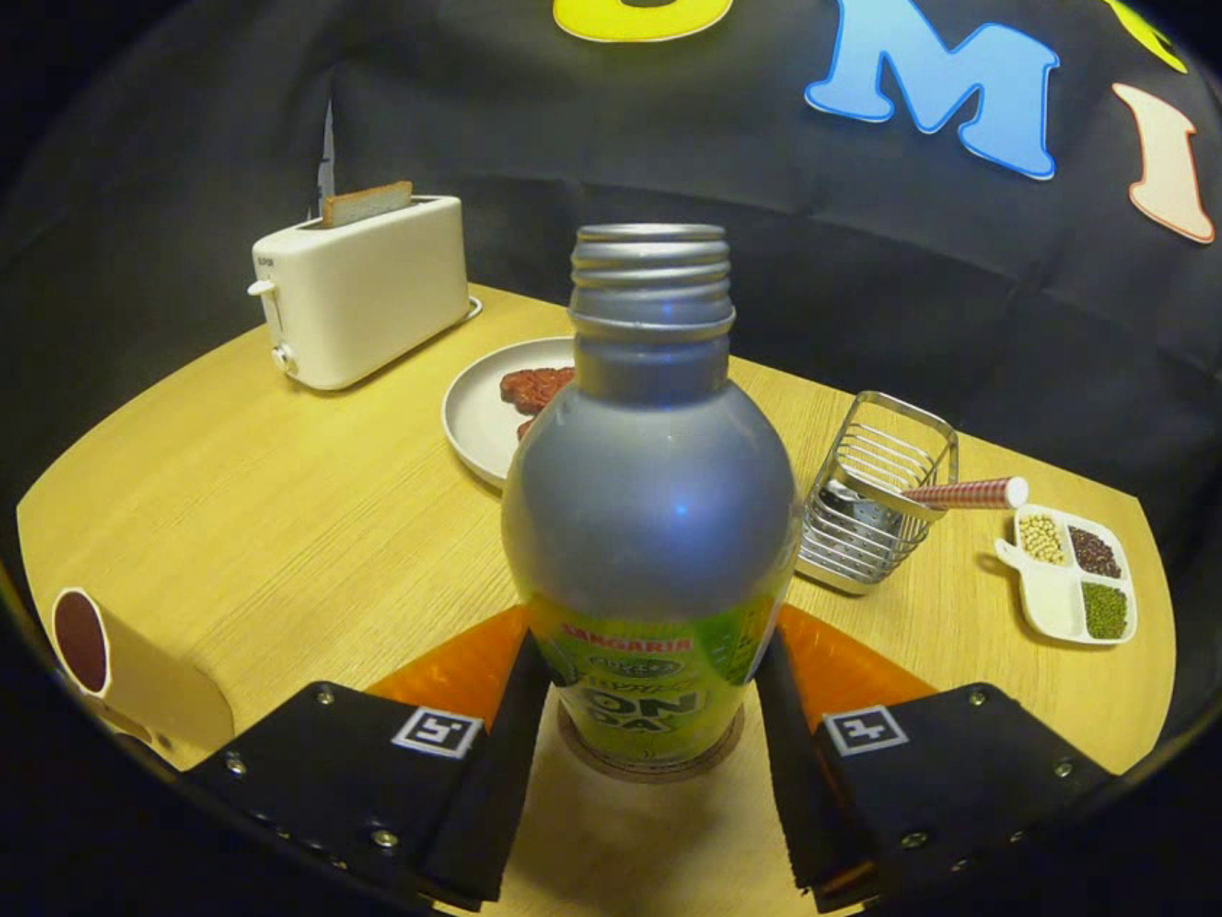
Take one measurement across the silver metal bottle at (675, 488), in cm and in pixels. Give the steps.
True size: about 5.6 cm
Endpoints: (504, 535), (788, 458)
Size in pixels = sqrt((788 - 504)^2 + (535 - 458)^2) = 294 px
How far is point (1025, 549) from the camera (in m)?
0.257
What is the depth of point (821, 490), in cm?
25.4
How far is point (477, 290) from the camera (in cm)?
60.8
